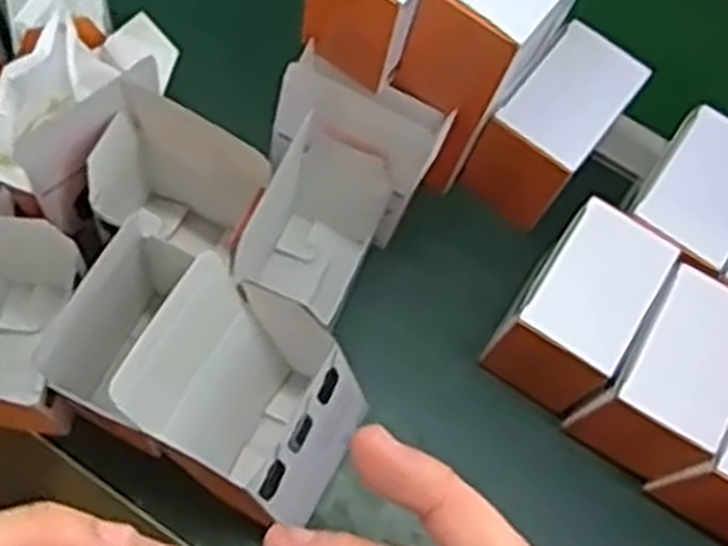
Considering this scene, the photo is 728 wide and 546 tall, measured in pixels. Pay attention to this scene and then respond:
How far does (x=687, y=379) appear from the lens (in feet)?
2.021

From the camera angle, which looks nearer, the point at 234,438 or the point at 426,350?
the point at 234,438

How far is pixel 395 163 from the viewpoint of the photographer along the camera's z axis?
616mm

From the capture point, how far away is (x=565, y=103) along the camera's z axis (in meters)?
0.668

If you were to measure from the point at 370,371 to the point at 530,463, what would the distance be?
0.133 metres

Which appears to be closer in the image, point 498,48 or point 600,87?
point 498,48

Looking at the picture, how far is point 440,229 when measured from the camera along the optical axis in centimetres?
77.2

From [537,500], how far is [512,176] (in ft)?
0.748

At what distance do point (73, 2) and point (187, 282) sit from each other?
22.1 cm

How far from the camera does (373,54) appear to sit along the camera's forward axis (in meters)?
0.606

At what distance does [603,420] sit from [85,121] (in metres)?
0.380

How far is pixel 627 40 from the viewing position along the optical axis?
1.148 metres

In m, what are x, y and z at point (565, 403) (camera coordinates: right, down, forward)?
(0.127, 0.081, 0.670)

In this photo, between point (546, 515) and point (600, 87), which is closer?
point (600, 87)

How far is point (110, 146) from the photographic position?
59.1 cm

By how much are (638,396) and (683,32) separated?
0.653 meters

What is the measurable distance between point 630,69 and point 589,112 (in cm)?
4.2

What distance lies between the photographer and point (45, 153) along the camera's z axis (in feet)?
1.901

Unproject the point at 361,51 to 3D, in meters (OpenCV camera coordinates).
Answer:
(-0.001, -0.135, 0.612)

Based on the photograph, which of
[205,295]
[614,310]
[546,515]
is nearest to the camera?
[205,295]

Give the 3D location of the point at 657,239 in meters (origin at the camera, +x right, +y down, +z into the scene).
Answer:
(0.179, -0.022, 0.643)

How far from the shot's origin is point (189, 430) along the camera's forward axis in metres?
0.603

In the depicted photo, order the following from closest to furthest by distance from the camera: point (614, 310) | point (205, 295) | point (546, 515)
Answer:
point (205, 295), point (614, 310), point (546, 515)
